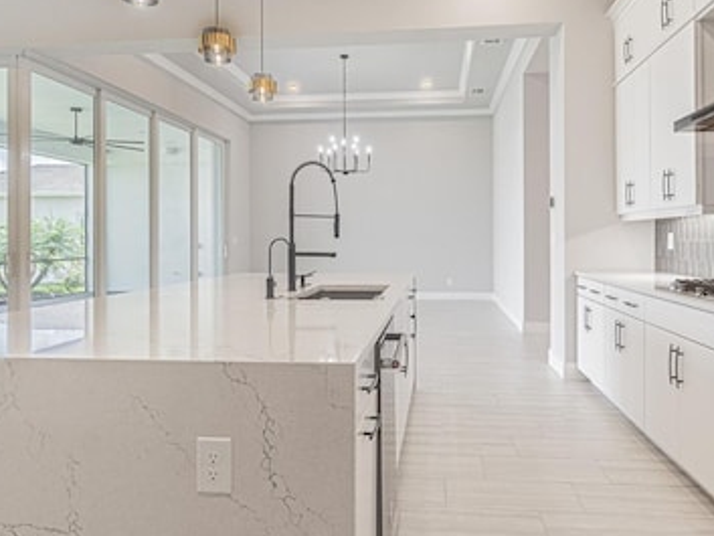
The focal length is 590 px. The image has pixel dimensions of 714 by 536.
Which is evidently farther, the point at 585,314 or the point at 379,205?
the point at 379,205

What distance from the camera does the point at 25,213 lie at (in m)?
5.44

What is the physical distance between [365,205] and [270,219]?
1.72 m

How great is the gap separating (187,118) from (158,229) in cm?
160

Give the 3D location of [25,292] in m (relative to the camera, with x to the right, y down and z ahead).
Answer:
(-2.94, 0.20, 5.50)

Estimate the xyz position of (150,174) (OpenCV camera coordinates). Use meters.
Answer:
(-2.44, -1.12, 7.19)

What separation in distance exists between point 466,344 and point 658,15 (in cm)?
357

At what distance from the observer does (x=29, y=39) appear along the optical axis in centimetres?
492

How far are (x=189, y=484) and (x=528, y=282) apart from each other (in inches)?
231

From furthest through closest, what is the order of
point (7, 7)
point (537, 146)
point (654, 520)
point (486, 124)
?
point (486, 124) → point (537, 146) → point (7, 7) → point (654, 520)

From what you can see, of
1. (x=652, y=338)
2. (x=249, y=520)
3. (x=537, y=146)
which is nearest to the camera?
(x=249, y=520)

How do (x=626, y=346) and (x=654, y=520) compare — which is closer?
(x=654, y=520)

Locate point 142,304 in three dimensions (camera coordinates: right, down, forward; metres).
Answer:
(-0.83, 0.14, 2.37)

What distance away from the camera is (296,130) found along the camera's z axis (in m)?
10.2

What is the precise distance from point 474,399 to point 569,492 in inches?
57.6

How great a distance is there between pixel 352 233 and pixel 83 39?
19.2ft

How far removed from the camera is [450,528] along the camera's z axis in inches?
91.6

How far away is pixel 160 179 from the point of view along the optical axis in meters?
7.45

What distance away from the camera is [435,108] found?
938 cm

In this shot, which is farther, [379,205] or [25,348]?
[379,205]

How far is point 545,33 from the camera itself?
14.7 ft

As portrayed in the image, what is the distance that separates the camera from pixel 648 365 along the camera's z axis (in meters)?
2.96

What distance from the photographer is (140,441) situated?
4.54 ft
